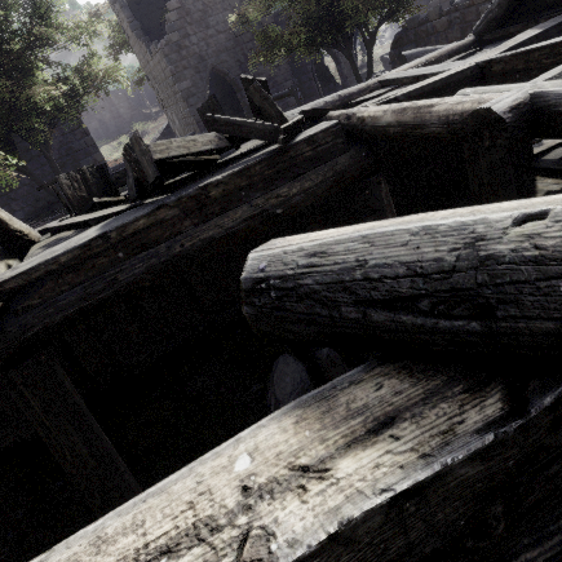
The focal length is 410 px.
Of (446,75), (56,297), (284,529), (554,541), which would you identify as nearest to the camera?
(284,529)

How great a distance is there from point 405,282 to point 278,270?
46 centimetres

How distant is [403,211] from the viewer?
9.05 m

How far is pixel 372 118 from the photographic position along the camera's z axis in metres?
4.66

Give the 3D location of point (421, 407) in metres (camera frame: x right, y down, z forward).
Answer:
(0.37, 0.33, 1.16)

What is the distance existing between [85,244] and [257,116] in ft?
10.6

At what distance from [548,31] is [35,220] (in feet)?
57.7

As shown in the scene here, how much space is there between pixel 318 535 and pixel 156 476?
639 cm

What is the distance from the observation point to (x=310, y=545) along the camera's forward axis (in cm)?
96

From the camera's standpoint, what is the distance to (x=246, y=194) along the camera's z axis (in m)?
4.77

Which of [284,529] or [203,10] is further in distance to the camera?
[203,10]

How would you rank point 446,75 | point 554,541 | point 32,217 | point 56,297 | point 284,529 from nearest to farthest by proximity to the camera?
point 284,529
point 554,541
point 56,297
point 446,75
point 32,217

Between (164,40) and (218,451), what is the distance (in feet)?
69.0

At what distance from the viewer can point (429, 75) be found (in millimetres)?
6231

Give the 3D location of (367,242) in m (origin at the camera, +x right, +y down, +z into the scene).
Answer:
(0.27, -0.13, 1.32)

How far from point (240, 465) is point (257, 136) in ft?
14.4

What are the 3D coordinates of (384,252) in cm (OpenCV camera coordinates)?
(31, -9, 126)

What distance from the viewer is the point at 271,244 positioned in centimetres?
165

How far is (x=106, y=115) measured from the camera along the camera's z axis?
47.9m

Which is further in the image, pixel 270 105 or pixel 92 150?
pixel 92 150

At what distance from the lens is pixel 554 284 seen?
39.0 inches

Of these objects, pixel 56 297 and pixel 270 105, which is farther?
pixel 270 105

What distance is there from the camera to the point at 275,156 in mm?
4752
